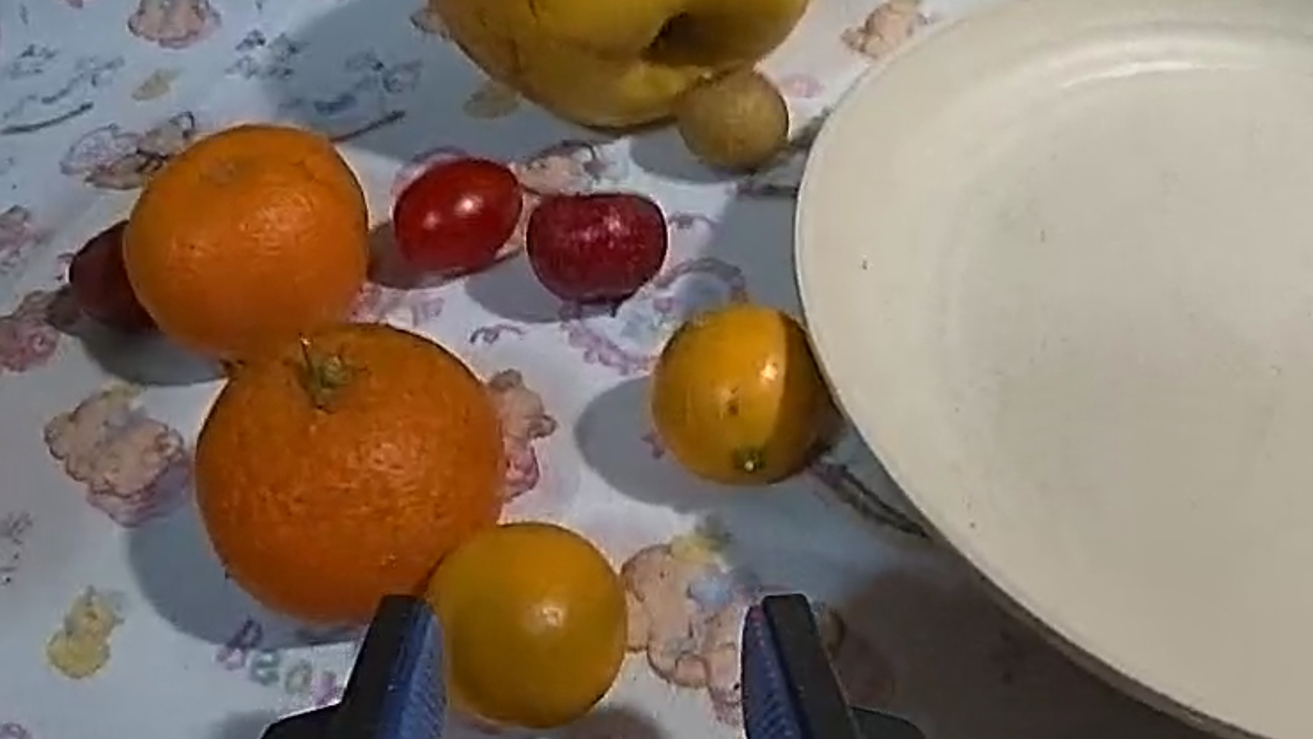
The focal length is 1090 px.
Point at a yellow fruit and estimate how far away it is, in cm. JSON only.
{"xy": [528, 601], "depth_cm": 13.9}
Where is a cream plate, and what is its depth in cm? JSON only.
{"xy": [1258, 321], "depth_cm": 17.0}
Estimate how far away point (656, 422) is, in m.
0.173
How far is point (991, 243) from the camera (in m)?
0.196
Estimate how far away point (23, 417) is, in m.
0.224
